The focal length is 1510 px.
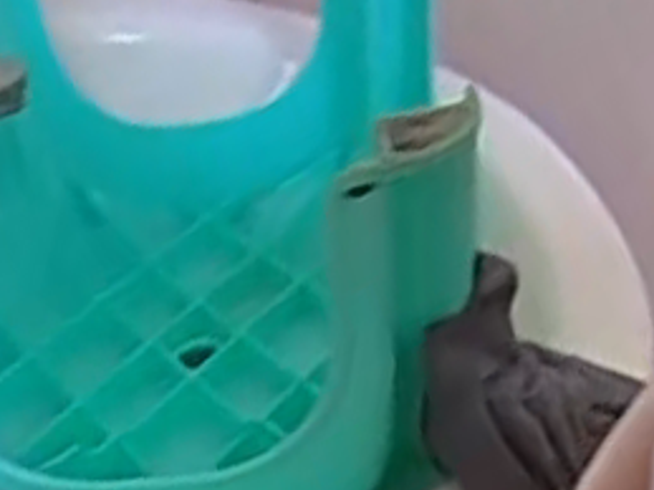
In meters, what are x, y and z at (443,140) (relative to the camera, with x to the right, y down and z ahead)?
(0.036, -0.033, 0.482)

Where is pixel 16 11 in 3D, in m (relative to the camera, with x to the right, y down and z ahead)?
(-0.169, -0.128, 0.809)

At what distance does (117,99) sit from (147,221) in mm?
74

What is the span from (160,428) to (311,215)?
0.178 m

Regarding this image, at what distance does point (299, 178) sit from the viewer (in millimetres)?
801

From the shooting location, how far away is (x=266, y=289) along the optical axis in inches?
29.13

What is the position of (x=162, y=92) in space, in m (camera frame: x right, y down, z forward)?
(-0.090, -0.084, 0.824)

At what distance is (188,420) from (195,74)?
0.244 meters

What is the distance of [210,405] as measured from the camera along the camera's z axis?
667mm

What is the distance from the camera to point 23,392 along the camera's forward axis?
68.5 centimetres

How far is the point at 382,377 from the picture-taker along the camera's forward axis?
53.5cm

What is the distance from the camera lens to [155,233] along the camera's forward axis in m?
0.787

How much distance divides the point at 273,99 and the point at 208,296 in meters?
0.128

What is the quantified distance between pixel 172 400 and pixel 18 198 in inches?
6.42

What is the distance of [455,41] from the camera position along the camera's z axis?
2.690 ft

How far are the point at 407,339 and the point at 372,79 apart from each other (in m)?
0.260

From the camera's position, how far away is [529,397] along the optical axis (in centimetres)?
54.2

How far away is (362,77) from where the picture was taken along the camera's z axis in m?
0.782
